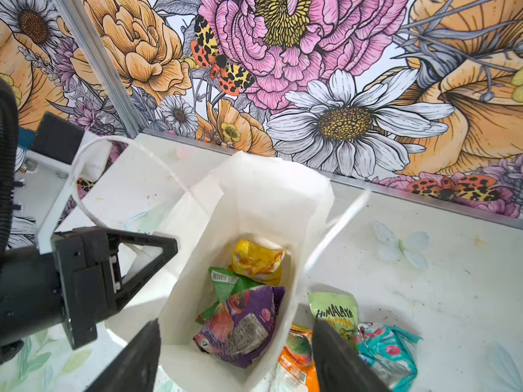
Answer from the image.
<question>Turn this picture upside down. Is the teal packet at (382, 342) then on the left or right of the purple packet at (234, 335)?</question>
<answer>Left.</answer>
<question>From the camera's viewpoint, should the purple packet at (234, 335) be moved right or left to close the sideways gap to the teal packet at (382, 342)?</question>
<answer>Right.</answer>
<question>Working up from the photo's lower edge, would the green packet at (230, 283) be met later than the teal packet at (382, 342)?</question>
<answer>Yes.</answer>
